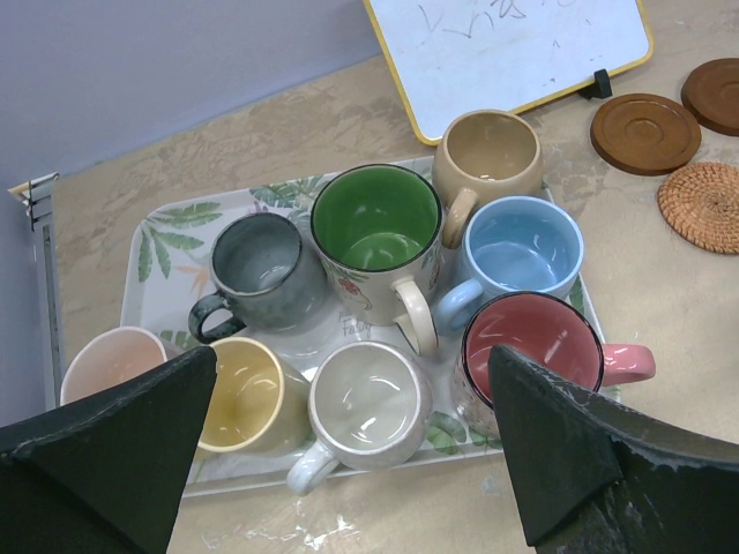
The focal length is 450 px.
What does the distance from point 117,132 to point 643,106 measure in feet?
2.09

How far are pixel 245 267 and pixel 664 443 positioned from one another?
1.277 ft

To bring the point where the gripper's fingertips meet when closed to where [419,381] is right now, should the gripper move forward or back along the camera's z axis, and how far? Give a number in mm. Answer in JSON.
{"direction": "forward", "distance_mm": 165}

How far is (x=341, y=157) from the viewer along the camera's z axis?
0.53 m

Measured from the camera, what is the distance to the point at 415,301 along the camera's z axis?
33.0 cm

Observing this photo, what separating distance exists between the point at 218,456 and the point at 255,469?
0.119 feet

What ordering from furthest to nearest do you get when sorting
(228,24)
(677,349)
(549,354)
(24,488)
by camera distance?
(228,24)
(677,349)
(549,354)
(24,488)

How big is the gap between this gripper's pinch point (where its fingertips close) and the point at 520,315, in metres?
0.19

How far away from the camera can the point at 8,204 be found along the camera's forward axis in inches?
22.06

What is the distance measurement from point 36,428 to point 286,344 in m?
0.35

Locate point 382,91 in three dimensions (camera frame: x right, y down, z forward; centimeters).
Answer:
(0.9, -24.1, 57.0)

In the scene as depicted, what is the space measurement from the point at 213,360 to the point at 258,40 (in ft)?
1.69

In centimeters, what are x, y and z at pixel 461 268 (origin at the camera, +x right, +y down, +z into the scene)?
(7.2, -1.0, 37.5)

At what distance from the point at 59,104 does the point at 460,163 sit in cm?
46.7

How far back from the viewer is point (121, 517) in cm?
9.3

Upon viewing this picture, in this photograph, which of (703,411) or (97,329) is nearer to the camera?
(703,411)

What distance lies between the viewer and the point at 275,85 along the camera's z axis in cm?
60.1

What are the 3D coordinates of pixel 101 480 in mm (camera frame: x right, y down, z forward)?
(-53, 39, 86)

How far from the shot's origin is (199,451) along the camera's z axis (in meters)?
0.36

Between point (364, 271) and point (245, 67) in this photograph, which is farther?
point (245, 67)

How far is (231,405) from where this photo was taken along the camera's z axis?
386mm

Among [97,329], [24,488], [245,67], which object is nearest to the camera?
[24,488]

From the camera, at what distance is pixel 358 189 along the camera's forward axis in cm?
38.0

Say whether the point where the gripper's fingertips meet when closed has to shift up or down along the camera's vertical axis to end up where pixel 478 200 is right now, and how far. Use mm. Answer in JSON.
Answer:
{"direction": "up", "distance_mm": 95}

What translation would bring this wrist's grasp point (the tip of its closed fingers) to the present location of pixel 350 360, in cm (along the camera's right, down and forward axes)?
(-1.1, 3.6, 19.6)

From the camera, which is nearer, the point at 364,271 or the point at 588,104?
the point at 364,271

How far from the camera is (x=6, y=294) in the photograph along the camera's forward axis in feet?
1.61
